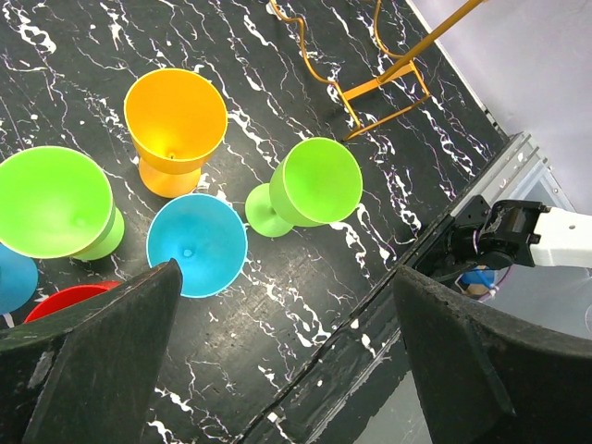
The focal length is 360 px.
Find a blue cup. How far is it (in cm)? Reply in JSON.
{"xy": [196, 230], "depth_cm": 37.5}
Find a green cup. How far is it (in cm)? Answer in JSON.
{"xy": [313, 190], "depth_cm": 40.9}
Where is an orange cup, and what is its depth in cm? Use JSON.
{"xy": [173, 108], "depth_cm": 34.4}
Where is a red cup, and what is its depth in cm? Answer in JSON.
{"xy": [68, 293], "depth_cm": 26.0}
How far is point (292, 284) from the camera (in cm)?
49.2
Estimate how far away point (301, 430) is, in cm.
47.1
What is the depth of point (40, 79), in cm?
41.7
